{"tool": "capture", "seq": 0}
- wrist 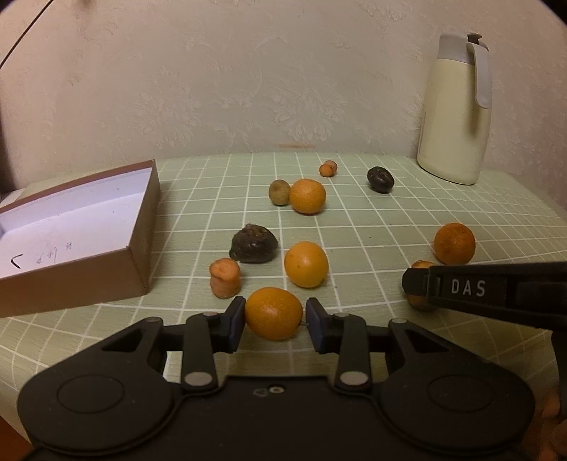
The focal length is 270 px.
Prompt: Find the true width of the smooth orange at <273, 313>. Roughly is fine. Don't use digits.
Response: Three centimetres.

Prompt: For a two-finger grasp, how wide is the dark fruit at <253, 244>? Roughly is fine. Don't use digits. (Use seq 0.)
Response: Four centimetres.

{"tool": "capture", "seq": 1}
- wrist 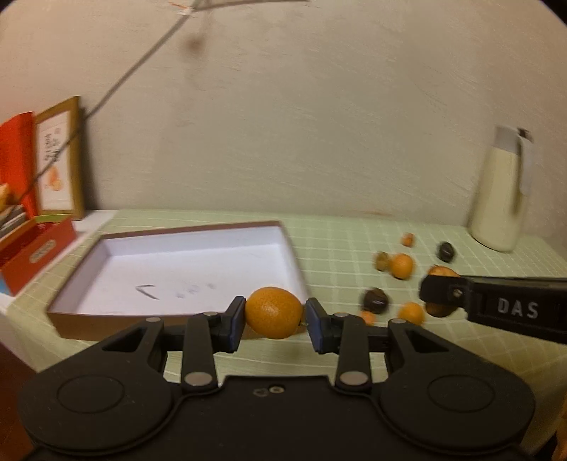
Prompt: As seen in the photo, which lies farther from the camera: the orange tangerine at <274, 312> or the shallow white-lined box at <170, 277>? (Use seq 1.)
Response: The shallow white-lined box.

